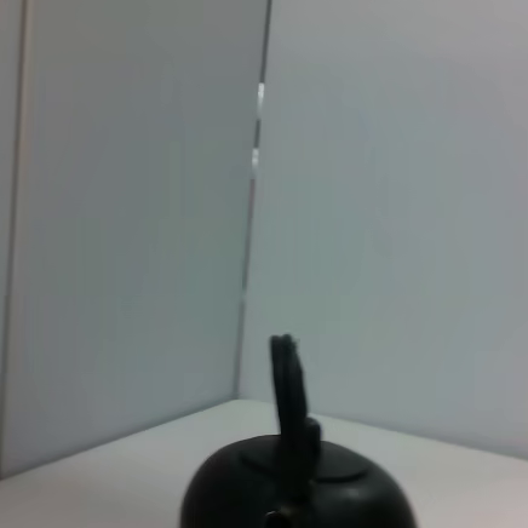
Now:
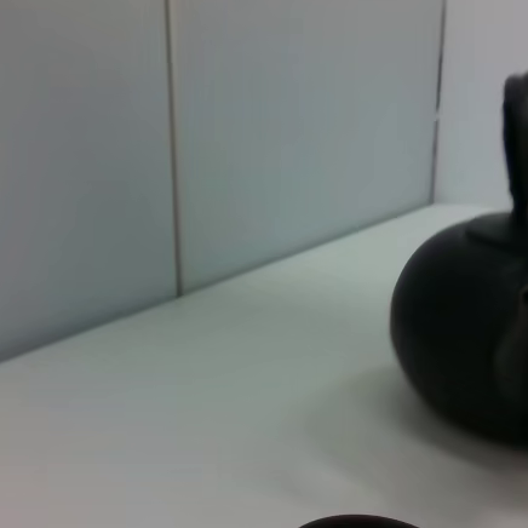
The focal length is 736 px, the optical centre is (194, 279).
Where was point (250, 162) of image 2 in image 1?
[75, 358]
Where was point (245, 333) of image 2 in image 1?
[54, 524]
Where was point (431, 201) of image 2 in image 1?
[235, 395]
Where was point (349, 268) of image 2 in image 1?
[156, 459]
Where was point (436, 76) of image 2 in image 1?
[242, 290]
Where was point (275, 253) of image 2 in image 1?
[91, 441]
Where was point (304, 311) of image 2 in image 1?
[111, 503]
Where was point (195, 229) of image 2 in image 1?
[18, 418]
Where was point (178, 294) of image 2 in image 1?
out of view
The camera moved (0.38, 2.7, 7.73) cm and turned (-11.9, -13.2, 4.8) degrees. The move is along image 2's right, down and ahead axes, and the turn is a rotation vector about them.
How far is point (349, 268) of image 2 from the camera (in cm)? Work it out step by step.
Match in image 1: (156, 459)
Lens distortion: small
Corrected for the turn = (156, 459) rotated by (11.9, 13.2, -4.8) degrees = (335, 299)
Shift in y = 299 - 268 = 31 px
Pixels from centre = 299 - 279 = 20 px
Depth = (focal length × move down - pixels from centre × move ahead) / shift = (736 × 2.7 - 20 × 7.73) / 31 = (1987.2 - 154.6) / 31 = 1832.6 / 31 = 59.1 cm
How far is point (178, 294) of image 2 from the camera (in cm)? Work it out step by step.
Match in image 1: out of view, so can't triangulate
Depth by eye ≈ 54.9 cm
